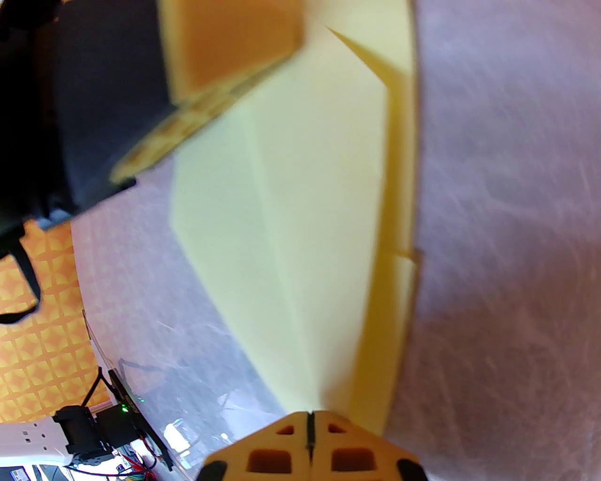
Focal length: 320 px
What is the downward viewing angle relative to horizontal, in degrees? 48
